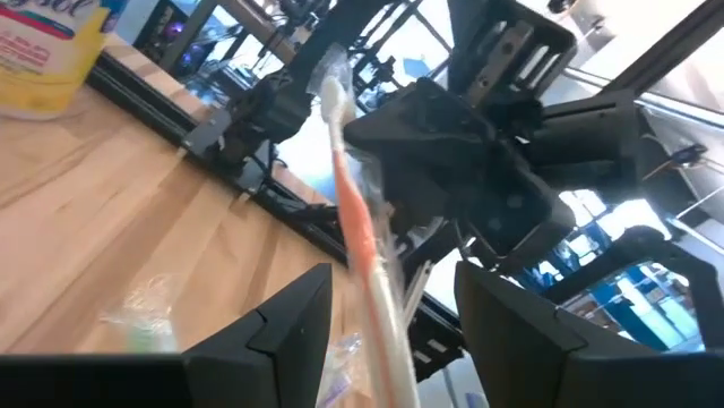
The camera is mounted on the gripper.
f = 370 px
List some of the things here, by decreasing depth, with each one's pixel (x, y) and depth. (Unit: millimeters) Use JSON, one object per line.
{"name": "yellow plastic container", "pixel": [49, 48], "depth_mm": 337}
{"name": "clear plastic wrapper", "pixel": [143, 316], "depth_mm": 326}
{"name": "clear plastic wrapper", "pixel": [362, 209], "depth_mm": 140}

